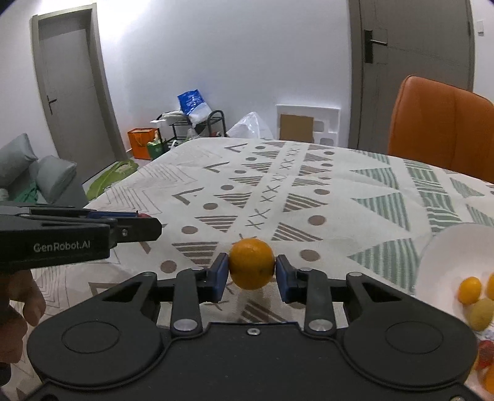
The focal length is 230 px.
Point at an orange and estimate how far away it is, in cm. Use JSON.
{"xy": [252, 262], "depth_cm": 13.4}
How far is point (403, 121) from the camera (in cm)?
45.2
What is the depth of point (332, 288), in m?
0.086
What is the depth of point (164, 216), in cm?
26.5
